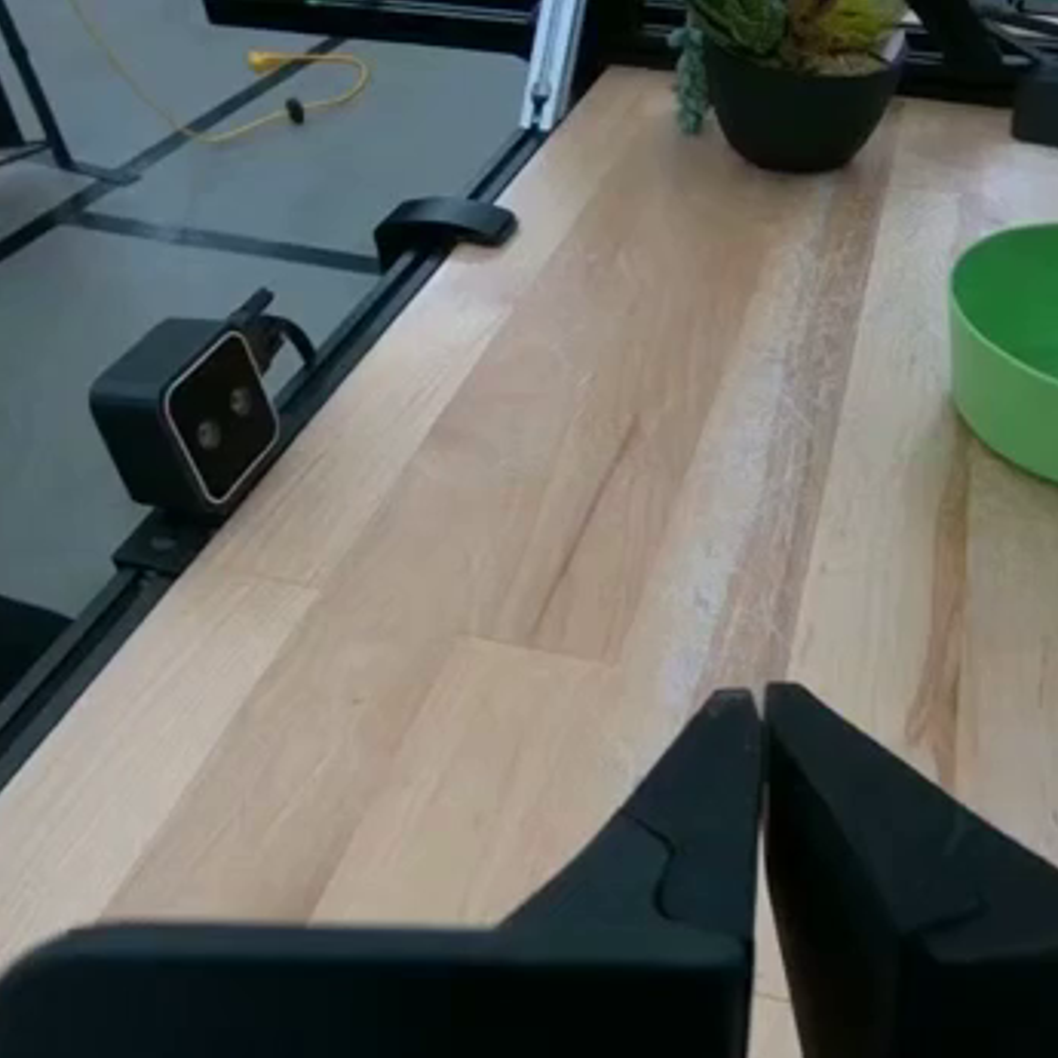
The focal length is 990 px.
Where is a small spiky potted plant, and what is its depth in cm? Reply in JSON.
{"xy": [786, 56], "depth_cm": 44.5}
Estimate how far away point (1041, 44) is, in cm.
54.7
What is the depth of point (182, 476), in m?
0.287
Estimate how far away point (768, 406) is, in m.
0.357
